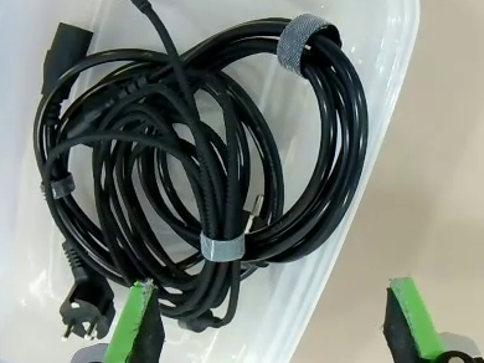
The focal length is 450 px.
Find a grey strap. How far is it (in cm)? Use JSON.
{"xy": [295, 35], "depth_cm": 15.7}
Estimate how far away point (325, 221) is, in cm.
17.2
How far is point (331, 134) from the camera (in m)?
0.162
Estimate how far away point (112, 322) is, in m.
0.281
